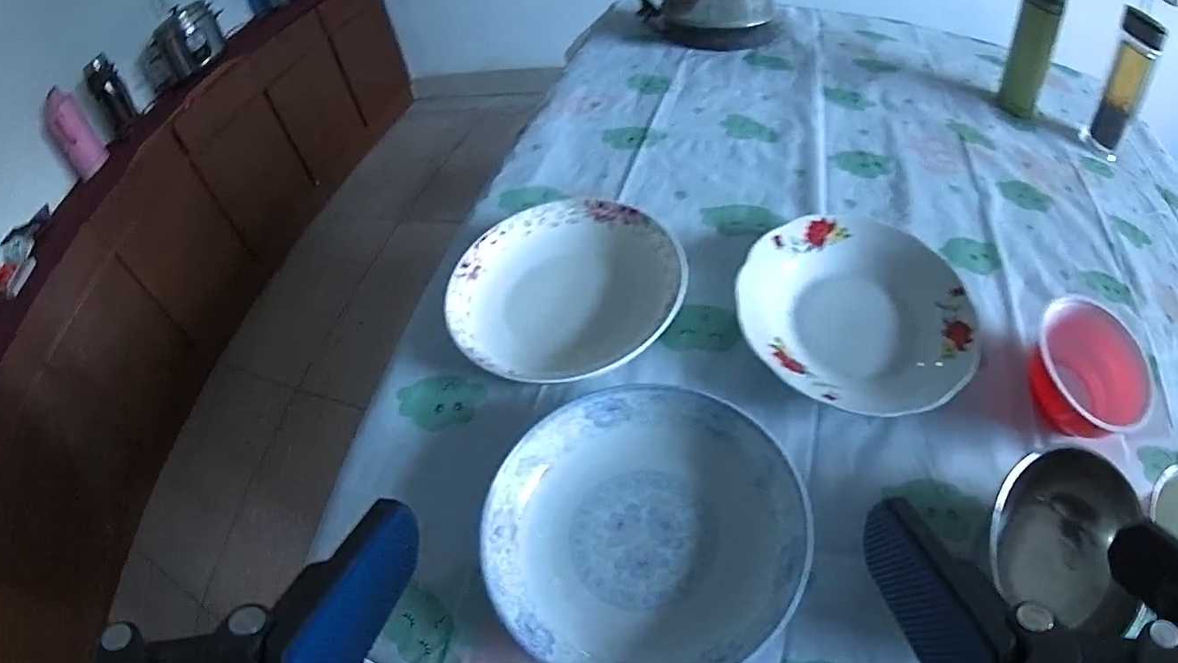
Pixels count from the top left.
**Could you tell me whether the pink-rimmed plate located at [566, 289] would fit into a gap 10cm wide? (yes/no)**
no

**Depth-wise, which is further back, the green flask or the pink plastic bowl located at [1091, 376]?**
the green flask

**Check which of the blue-patterned plate located at [645, 535] and the clouded tablecloth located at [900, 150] is farther from the camera.**
the clouded tablecloth

**please estimate depth for the red-flower plate located at [857, 312]**
approx. 37.5cm

**Which is the more faraway one, the steel bowl located at [1065, 550] or the pink-rimmed plate located at [566, 289]?**
the pink-rimmed plate

